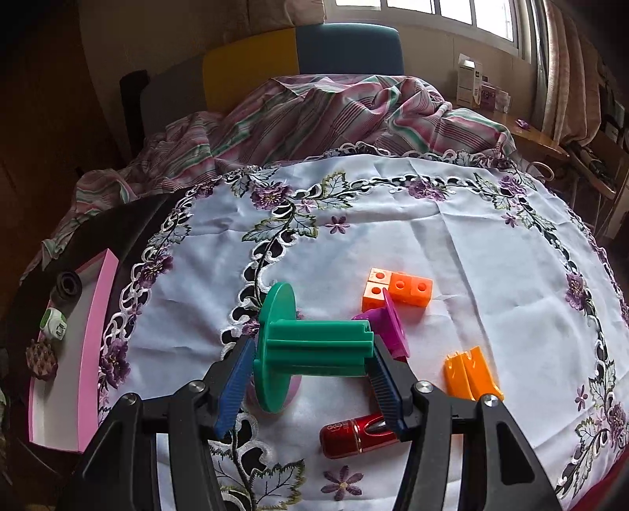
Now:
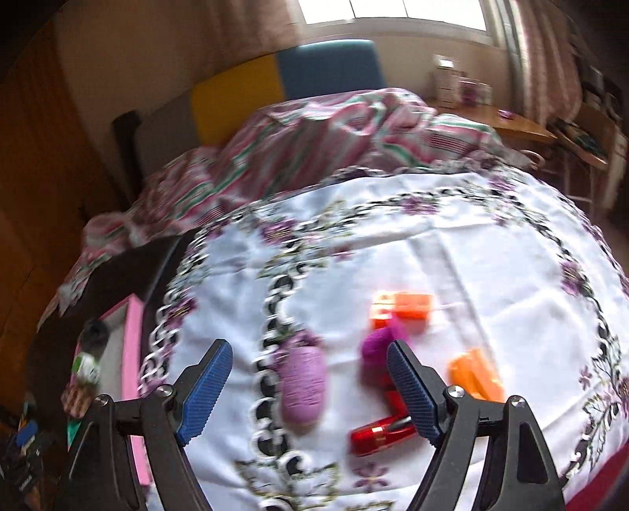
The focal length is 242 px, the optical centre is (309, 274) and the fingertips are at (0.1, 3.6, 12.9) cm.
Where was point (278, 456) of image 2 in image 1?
[236, 445]
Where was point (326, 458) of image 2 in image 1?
[292, 454]
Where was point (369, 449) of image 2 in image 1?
[342, 451]
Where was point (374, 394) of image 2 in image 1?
[356, 386]
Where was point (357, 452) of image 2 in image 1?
[329, 453]
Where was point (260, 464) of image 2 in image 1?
[214, 451]
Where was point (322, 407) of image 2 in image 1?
[294, 394]
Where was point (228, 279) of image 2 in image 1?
[210, 239]
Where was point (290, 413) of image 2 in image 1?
[256, 396]
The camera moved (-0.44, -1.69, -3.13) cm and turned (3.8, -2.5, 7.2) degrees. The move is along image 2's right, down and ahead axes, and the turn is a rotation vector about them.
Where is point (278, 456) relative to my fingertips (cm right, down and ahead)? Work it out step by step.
Same point in image 1: (236, 445)
Lens distortion: too large to triangulate
Depth ≈ 16.9 cm
Right of the camera ≈ -2.7 cm
Down from the camera ≈ 16.2 cm
From the fingertips = (right, down, depth) - fingertips = (-2.7, 16.2, 16.9) - (0.1, 3.6, 12.9) = (-2.8, 12.6, 4.0) cm
Between the fingers? no
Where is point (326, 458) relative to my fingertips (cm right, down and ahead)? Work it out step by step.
Same point in image 1: (292, 454)
Lens distortion: too large to triangulate
Depth ≈ 16.1 cm
Right of the camera ≈ 1.5 cm
Down from the camera ≈ 15.6 cm
From the fingertips = (right, down, depth) - fingertips = (1.5, 15.6, 16.1) - (0.1, 3.6, 12.9) = (1.4, 12.0, 3.2) cm
Between the fingers? no
